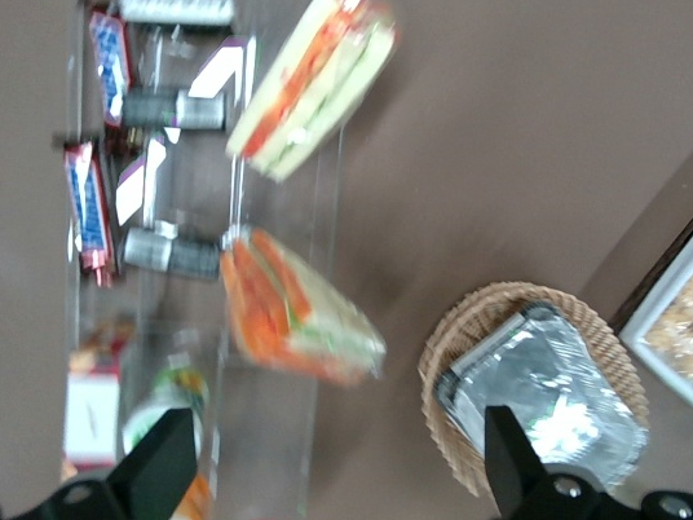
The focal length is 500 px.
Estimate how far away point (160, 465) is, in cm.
11.6
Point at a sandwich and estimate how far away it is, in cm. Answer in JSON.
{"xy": [327, 64], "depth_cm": 28.9}
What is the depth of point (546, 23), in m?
0.54
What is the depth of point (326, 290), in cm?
35.9
